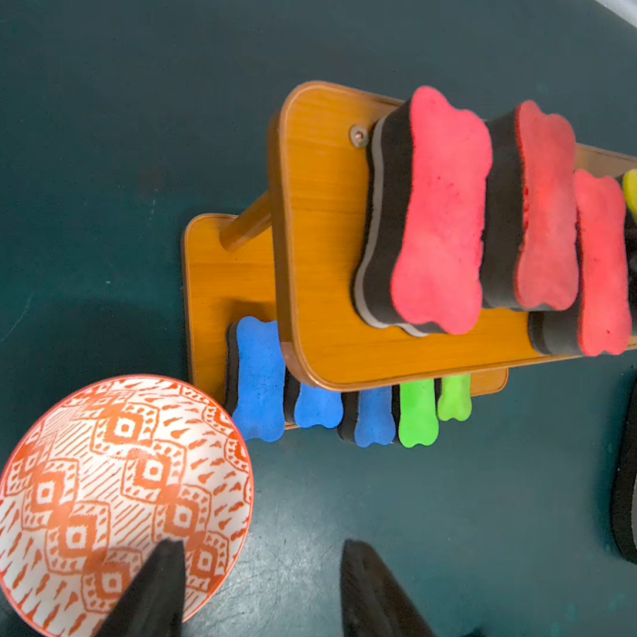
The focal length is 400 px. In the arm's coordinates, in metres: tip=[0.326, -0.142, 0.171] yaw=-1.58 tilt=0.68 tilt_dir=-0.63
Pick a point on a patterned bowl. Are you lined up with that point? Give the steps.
Patterned bowl: pixel (127, 472)
Where the gripper would land if lowered straight down: (157, 453)
Offset right in the picture ≈ -0.016 m
Offset up in the picture ≈ -0.009 m
Picture right, in the arm's axes = (cos(yaw), sin(yaw)) = (cos(-1.58), sin(-1.58)) = (-0.009, -1.000)
Picture up, in the arm's axes = (-sin(yaw), cos(yaw)) = (1.000, -0.009)
Move = offset right · picture right + offset up · picture up = -0.016 · (-0.009, -1.000) + (-0.009) · (1.000, -0.009) = (-0.009, 0.016) m
New position = tip + move = (0.326, -0.142) + (-0.009, 0.016) = (0.317, -0.126) m
Length of the move = √((-0.009)² + 0.016²) = 0.018 m
Lined up (within 0.02 m)? 0.018 < 0.02, so yes
